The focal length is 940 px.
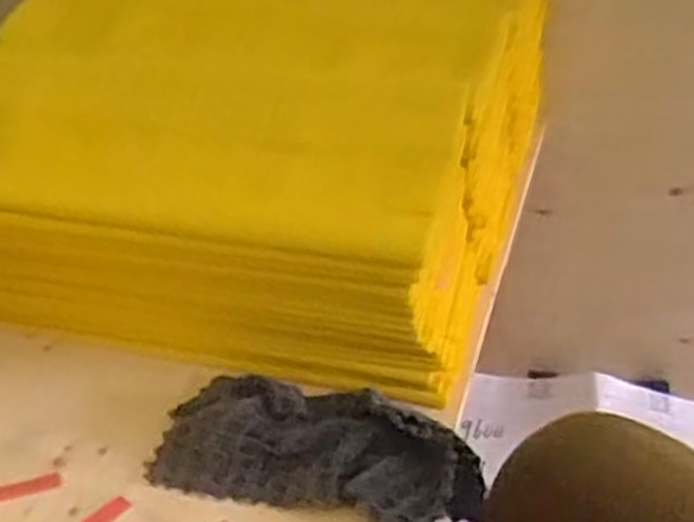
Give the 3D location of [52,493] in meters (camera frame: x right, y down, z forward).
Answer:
(-0.168, 0.131, 0.513)

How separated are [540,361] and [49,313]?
0.586 meters

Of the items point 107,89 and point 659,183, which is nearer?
point 107,89

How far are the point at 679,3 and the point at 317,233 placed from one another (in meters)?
0.489

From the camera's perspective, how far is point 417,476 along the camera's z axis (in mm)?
514

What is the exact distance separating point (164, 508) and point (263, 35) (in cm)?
32.7

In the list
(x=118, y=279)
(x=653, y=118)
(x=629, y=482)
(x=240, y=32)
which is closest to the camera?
(x=629, y=482)

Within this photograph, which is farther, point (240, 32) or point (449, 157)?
point (240, 32)

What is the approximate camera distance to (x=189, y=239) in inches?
20.71

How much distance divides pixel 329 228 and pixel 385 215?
1.18 inches

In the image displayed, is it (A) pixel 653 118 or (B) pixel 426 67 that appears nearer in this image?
(B) pixel 426 67

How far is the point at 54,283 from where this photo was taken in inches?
23.11

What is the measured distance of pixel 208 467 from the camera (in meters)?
0.522

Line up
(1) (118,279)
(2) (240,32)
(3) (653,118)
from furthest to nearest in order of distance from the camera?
(3) (653,118) > (2) (240,32) > (1) (118,279)

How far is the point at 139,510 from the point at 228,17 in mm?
358

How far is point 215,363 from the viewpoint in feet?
2.007

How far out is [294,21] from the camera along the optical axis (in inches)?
26.76

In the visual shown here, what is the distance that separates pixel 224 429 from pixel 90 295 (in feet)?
0.436

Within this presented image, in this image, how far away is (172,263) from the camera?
0.544 m

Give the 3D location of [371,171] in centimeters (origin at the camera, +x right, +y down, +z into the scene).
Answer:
(1.2, -4.8, 52.8)

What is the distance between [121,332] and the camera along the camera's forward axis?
609 mm

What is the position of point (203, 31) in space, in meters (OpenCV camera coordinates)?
(-0.100, -0.157, 0.669)

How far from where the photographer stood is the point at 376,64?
622 mm
